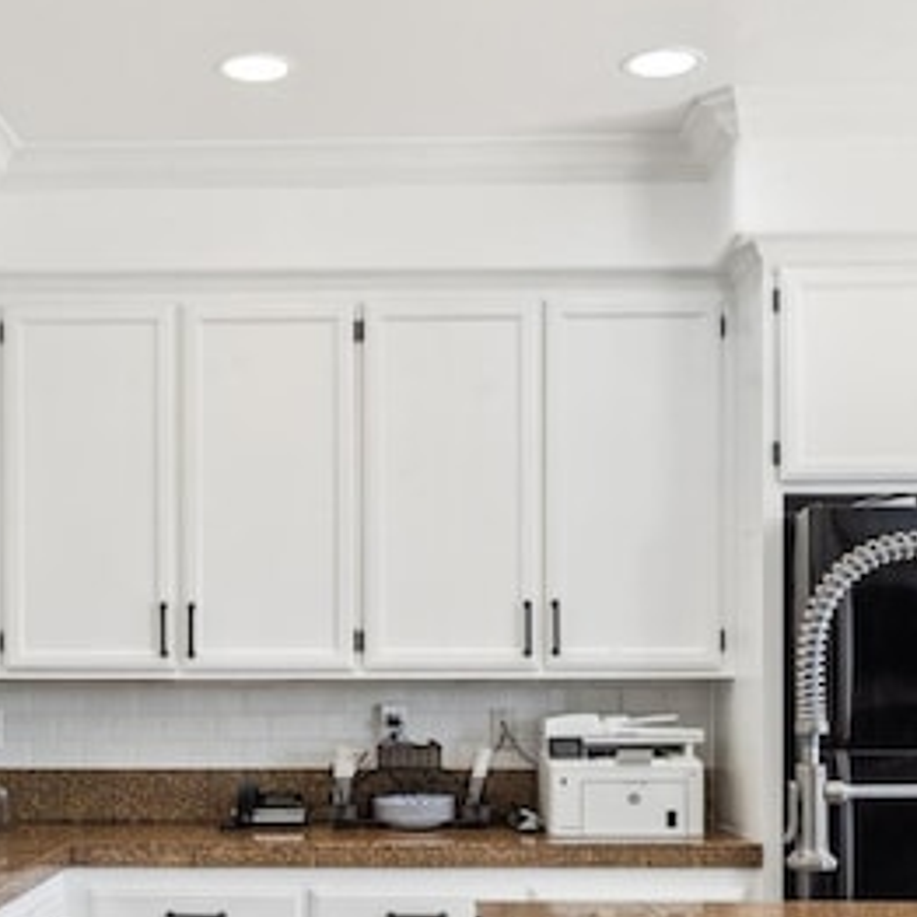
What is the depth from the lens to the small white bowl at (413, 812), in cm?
407.0
